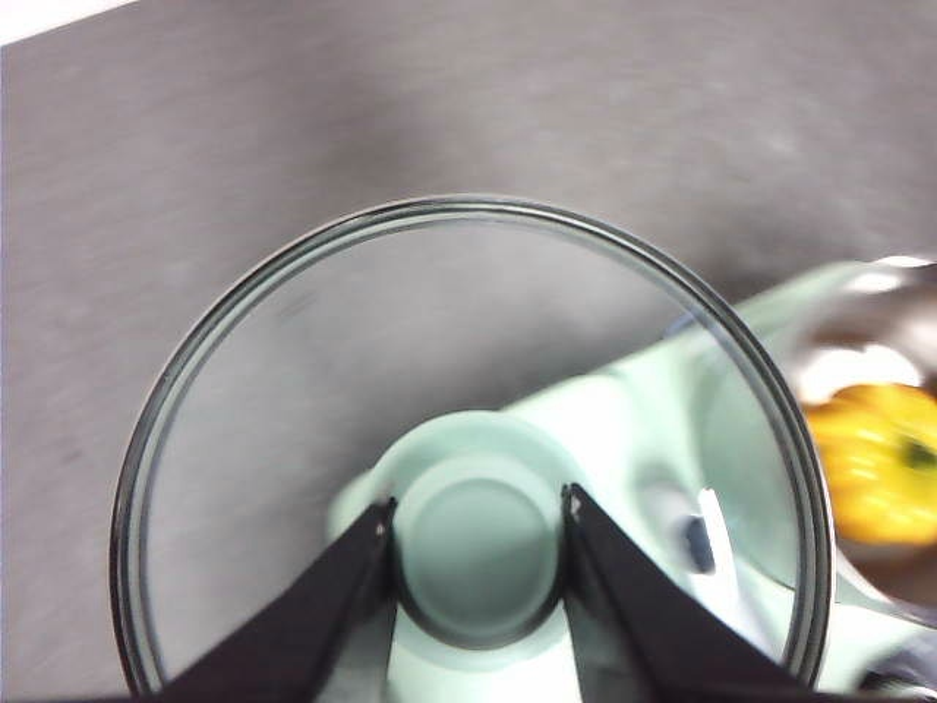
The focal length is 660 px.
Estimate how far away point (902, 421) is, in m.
0.304
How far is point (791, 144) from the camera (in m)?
0.463
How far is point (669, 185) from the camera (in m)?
0.451
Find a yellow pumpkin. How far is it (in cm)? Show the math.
Pixel: (873, 431)
Endpoints: (871, 385), (871, 542)
Apparent span = 542 - 385 = 157 px
Real span ≈ 7.1 cm
Distance = focal length × real span / apparent span = 660 × 7.1 / 157 = 29.8 cm
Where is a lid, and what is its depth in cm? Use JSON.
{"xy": [606, 374], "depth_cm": 33.9}
